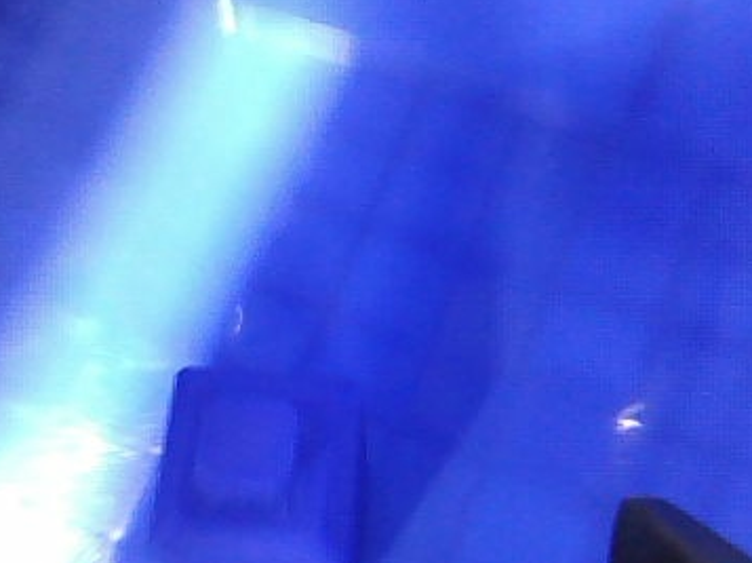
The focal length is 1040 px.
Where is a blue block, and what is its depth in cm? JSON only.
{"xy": [262, 458], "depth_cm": 24.4}
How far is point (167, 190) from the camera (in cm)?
37.6
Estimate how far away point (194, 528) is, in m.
0.248
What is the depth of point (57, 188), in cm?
38.0
